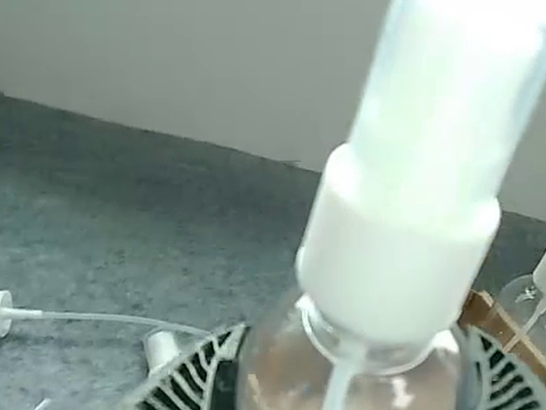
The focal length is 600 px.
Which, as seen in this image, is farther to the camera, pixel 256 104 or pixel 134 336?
pixel 256 104

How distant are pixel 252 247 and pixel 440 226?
1.132 ft

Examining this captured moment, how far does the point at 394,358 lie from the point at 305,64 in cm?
39.8

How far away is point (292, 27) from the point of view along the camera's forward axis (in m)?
0.448

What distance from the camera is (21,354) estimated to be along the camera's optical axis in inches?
12.51

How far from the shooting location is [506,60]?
0.213 ft

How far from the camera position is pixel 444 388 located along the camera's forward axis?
91 millimetres

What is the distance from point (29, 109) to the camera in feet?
1.675

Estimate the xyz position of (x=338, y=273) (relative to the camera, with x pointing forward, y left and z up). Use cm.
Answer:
(7.9, -0.9, -0.9)

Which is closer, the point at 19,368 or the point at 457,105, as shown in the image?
the point at 457,105

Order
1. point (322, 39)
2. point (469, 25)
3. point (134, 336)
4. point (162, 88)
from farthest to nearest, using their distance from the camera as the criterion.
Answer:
point (162, 88)
point (322, 39)
point (134, 336)
point (469, 25)

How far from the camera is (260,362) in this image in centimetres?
10.1

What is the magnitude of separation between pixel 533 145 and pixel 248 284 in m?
0.257

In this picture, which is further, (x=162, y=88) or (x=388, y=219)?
(x=162, y=88)

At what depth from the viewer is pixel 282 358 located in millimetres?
96

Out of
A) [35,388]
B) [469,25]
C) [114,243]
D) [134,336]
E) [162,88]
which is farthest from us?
[162,88]

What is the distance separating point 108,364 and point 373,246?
10.89 inches

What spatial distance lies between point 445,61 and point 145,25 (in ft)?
1.429

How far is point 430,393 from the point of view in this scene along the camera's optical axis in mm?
90

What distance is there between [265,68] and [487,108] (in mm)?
415

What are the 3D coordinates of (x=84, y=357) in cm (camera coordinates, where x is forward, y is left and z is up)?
(32.3, 10.0, -8.1)

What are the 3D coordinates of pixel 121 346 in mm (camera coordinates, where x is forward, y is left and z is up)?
(332, 83, -78)

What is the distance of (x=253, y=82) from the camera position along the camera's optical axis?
1.569 ft
